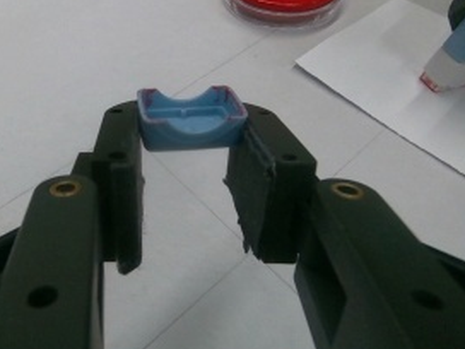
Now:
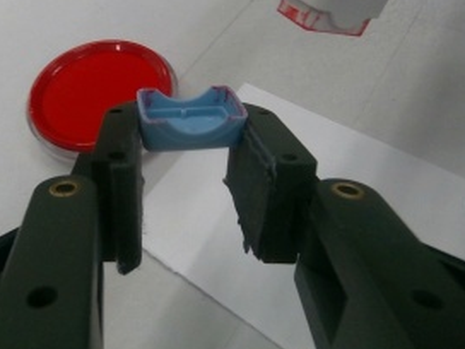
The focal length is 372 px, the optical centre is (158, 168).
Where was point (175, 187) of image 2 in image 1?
[336, 48]
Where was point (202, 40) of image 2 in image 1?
out of view
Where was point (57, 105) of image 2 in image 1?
out of view
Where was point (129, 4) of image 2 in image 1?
out of view
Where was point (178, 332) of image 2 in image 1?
[338, 126]
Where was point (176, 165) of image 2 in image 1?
[338, 36]
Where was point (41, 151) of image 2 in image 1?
[229, 13]
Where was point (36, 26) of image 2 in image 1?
out of view
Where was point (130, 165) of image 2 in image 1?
on the gripper
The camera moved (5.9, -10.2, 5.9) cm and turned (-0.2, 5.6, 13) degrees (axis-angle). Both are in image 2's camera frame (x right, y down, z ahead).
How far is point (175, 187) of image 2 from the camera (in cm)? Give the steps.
Same point in image 1: (336, 48)
Lens distortion: small
Without the rotation = (336, 48) rotated by (0.2, -5.6, -13) degrees = (264, 19)
Parallax in y = 19 − 187 = -168 px
Pixels from centre = 19 − 168 = -149 px
Depth = (focal length × move down − pixels from centre × move ahead) / parallax = (372 × (-10.2) − (-149) × 5.9) / (-168) = (-3794.4 − (-879.1)) / (-168) = -2915.3 / (-168) = 17.4 cm
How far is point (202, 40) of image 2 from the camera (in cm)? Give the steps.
Same point in image 1: out of view, so can't triangulate
Estimated depth ≈ 22.5 cm
